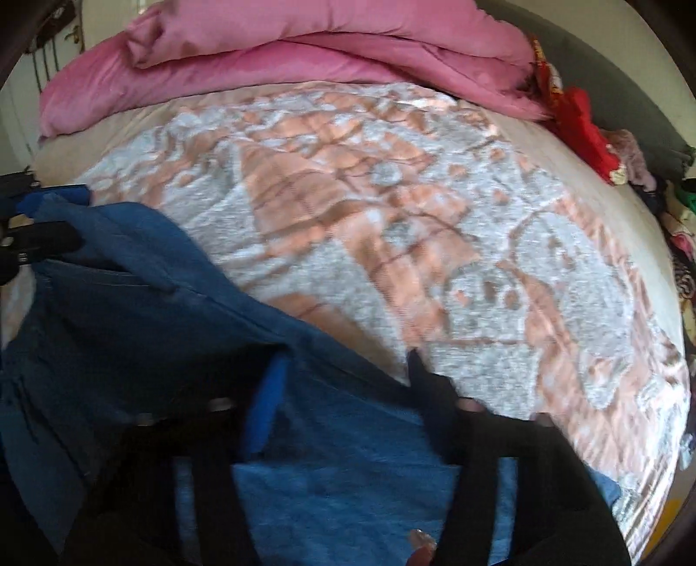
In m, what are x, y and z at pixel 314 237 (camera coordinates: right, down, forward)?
(-0.018, -0.028, 0.150)

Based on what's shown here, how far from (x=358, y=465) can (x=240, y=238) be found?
0.13 meters

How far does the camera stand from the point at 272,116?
21.2 cm

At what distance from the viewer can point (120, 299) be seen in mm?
97

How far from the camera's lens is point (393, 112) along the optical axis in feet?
0.82

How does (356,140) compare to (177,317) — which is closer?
(177,317)

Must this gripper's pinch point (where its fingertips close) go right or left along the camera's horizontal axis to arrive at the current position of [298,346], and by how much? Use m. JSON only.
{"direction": "left", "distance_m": 0.020}

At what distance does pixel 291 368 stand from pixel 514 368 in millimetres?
124

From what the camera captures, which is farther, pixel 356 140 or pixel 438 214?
pixel 356 140

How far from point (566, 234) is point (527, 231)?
0.07m

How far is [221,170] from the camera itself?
6.51 inches

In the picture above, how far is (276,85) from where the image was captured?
1.024ft

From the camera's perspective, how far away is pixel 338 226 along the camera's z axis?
6.06 inches

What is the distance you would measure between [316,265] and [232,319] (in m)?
0.06

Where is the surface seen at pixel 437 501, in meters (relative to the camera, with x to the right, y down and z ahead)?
(0.040, 0.094, 0.082)

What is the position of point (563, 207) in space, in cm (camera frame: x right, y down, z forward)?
(26.3, -9.4, 23.1)

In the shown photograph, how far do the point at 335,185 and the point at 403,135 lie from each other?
0.11 m

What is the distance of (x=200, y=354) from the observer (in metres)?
0.10

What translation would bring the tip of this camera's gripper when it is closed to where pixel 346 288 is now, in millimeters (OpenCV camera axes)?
(0, -35, 10)

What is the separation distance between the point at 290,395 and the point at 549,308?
178 millimetres

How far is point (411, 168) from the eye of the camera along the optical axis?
0.20 m

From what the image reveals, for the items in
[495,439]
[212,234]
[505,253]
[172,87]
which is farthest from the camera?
[172,87]

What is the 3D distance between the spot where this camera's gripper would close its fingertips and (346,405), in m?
0.03

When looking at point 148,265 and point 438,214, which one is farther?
point 438,214

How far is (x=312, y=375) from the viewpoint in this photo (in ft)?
0.34

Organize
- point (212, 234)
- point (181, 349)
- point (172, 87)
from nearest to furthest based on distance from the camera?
point (181, 349), point (212, 234), point (172, 87)

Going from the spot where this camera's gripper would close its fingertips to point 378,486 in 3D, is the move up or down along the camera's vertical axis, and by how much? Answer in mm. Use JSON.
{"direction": "down", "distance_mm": 44}
